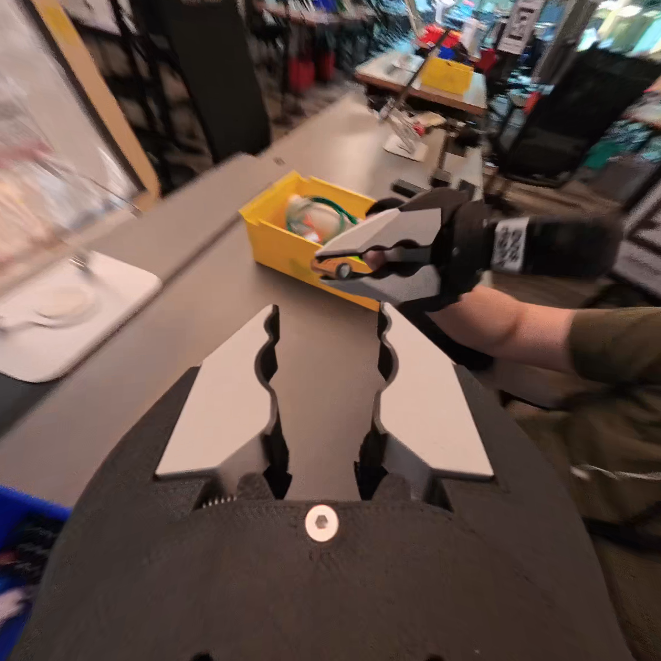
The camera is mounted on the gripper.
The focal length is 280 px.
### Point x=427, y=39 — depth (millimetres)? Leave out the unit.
2771

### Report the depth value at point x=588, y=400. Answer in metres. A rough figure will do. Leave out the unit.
0.41

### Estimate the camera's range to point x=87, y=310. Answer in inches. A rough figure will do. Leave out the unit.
16

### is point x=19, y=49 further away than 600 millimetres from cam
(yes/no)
No.

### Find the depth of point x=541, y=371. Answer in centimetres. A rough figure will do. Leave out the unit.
63

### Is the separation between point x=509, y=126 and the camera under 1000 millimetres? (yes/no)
No.

